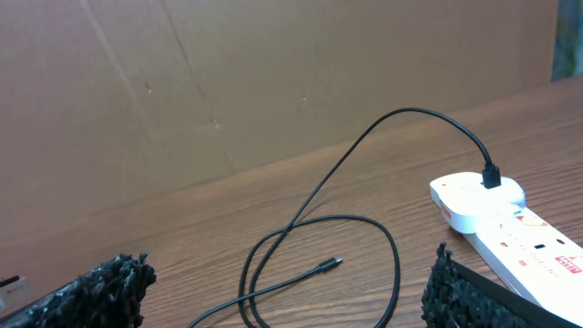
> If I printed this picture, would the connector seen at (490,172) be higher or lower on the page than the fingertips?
Higher
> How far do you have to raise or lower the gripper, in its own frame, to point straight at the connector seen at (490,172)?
2.0 in down
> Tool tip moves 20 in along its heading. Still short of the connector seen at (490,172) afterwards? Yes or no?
No
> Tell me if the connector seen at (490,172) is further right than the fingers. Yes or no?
Yes
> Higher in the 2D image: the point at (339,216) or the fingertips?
The point at (339,216)
